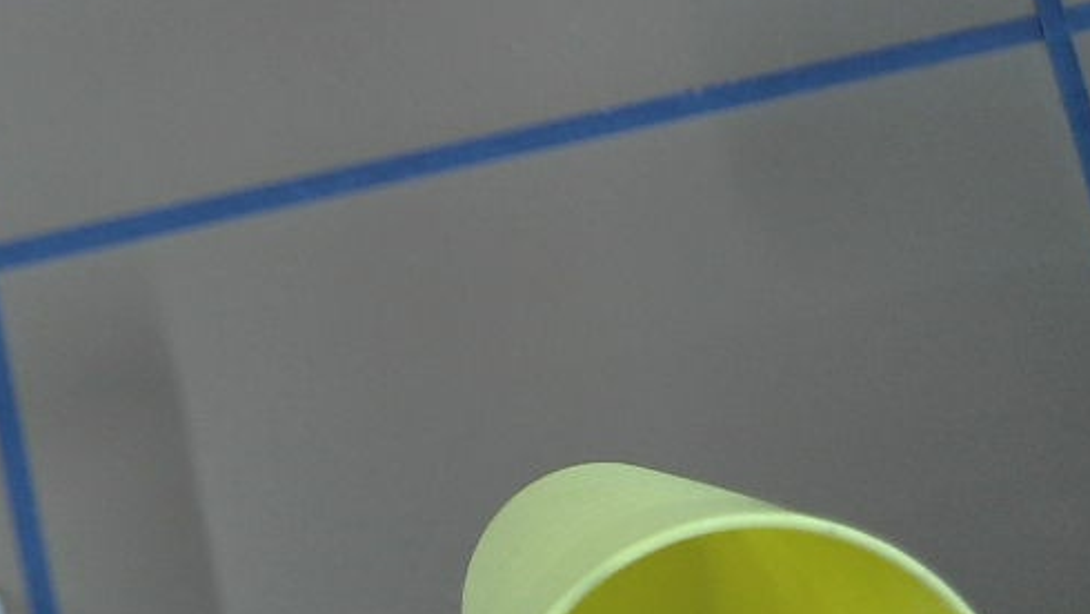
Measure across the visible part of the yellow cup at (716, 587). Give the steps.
True span ≈ 8.8 cm
Opposite edges: (466, 587), (946, 587)
Span in the image = 946 − 466 = 480 px
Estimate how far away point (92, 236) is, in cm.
37.0
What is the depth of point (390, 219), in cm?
37.0
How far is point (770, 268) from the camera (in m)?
0.367
